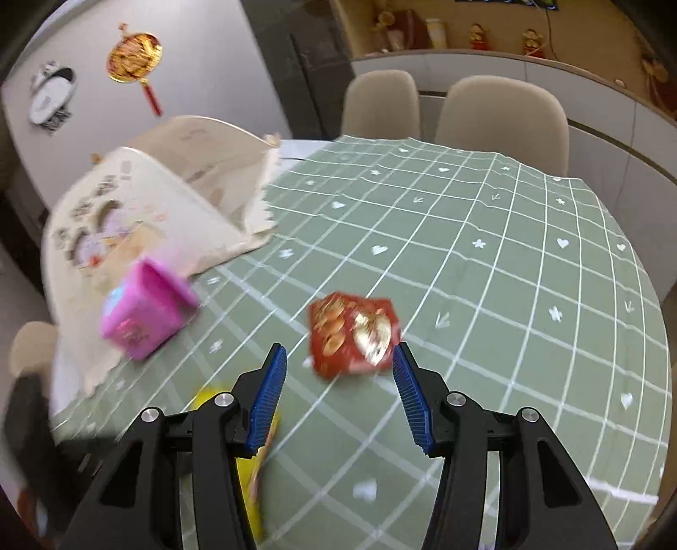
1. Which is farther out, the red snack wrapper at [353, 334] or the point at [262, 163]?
The point at [262, 163]
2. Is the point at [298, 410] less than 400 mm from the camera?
Yes
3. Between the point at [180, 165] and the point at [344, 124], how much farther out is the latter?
546 mm
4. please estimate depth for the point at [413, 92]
704 mm
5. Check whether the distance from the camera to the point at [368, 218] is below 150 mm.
No
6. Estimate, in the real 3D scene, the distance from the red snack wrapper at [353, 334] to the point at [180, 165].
521 mm
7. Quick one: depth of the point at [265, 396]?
83 mm
